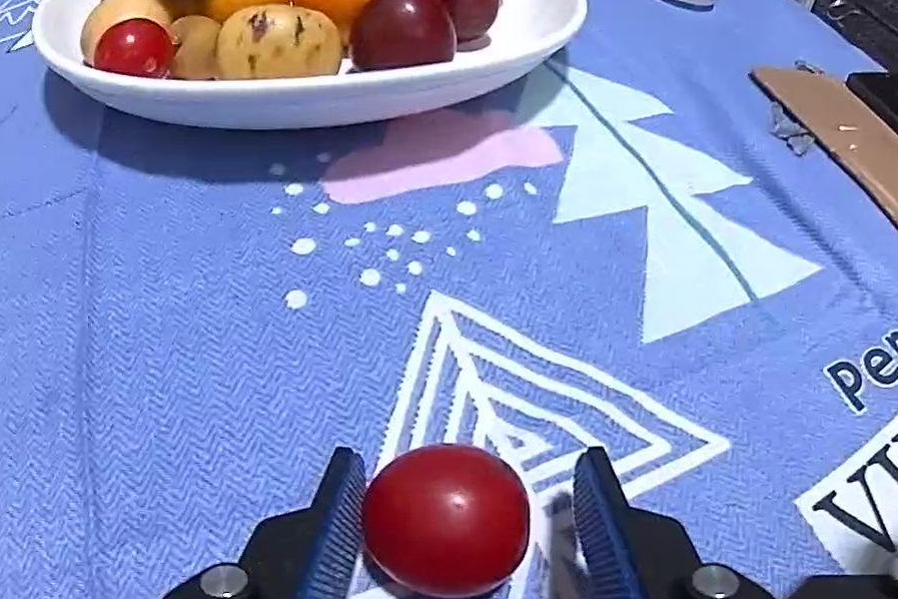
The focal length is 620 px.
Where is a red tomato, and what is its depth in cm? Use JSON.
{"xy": [445, 511], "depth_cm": 10.9}
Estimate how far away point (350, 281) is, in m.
0.172
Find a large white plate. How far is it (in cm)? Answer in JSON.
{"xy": [546, 4], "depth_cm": 27.5}
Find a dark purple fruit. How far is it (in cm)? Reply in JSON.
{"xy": [401, 27], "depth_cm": 19.9}
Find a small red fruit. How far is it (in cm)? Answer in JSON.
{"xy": [134, 45], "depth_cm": 17.8}
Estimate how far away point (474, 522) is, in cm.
10.9
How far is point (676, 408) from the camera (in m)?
0.161
